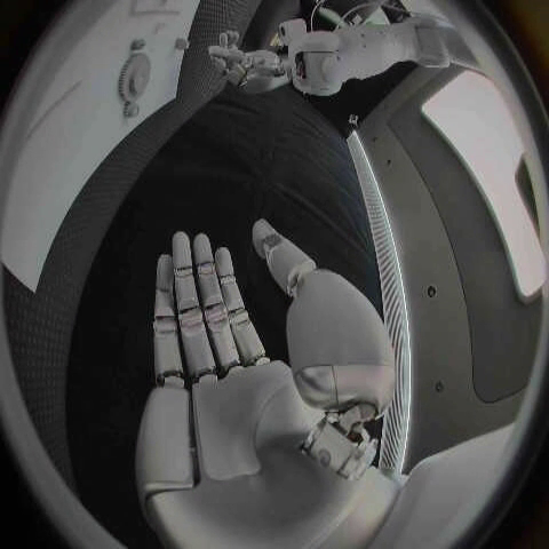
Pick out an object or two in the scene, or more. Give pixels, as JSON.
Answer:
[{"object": "board", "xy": [58, 195]}]

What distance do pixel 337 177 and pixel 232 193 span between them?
3.906 feet

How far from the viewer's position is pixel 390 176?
130.5 centimetres

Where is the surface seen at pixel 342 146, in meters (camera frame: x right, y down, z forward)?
(1.004, -1.416, 1.750)

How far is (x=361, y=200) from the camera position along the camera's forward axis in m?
1.570

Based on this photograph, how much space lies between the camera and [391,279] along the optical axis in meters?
1.167

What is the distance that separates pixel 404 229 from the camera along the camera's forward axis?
3.727 feet

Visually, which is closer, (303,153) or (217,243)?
(217,243)

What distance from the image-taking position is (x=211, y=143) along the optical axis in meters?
0.667

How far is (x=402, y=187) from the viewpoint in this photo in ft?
3.844

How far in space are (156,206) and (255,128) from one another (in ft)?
2.588

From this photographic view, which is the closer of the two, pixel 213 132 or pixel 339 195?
pixel 213 132

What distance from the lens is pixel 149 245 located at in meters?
0.430

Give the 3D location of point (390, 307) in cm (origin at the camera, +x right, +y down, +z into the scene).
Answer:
(106.7, 24.5, 111.7)

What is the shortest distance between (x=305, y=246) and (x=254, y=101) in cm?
107.4

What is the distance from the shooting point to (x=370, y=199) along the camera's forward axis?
154.8 cm

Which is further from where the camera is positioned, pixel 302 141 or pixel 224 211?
pixel 302 141

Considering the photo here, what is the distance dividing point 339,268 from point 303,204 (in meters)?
0.417
